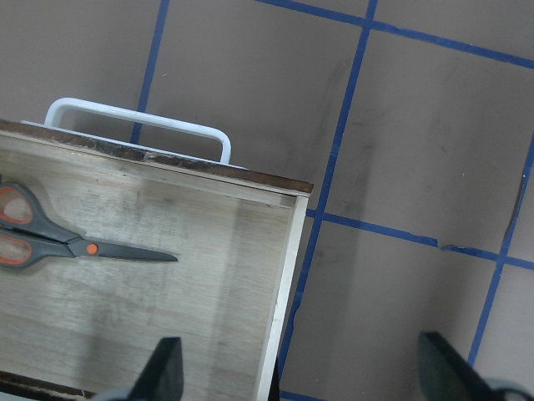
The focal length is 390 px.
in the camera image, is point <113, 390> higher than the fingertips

no

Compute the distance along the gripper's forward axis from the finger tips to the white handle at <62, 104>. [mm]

approx. 204 mm

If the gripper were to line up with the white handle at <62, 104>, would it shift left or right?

left

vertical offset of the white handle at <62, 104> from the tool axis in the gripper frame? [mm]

up by 128 mm

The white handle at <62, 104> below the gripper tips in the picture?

no

